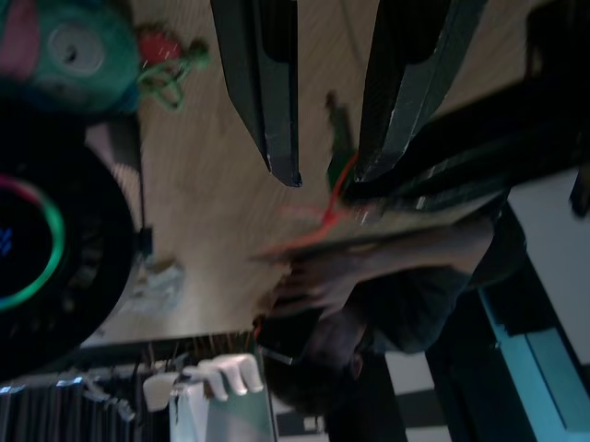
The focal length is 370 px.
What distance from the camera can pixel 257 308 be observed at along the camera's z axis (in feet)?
2.958

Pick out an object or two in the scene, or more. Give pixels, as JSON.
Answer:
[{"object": "orange tag", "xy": [332, 197]}]

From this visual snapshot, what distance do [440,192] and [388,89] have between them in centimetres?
5.3

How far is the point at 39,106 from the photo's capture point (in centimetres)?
20.9

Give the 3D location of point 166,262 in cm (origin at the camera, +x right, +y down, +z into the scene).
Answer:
(-19.0, 5.3, 54.4)

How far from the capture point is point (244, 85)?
7.2cm

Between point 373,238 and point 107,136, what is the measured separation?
0.452 meters

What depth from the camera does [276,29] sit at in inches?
2.47

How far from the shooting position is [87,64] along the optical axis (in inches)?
7.48

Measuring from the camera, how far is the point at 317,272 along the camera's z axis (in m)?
0.582

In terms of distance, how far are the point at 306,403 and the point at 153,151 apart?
616mm

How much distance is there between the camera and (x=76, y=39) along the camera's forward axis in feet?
0.594

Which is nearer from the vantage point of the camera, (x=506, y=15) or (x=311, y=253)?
(x=506, y=15)

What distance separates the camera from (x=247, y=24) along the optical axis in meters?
0.062

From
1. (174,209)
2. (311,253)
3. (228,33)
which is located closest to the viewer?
(228,33)

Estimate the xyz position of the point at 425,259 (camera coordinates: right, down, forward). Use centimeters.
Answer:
(21.5, 5.3, 61.3)

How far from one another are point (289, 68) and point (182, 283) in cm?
60.4

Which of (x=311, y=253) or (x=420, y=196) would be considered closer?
(x=420, y=196)
